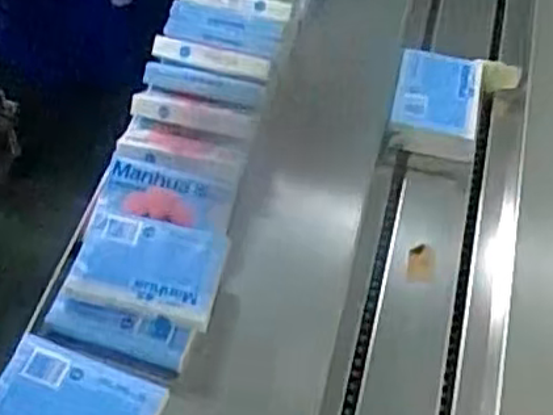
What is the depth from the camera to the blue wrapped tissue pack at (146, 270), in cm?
68.9
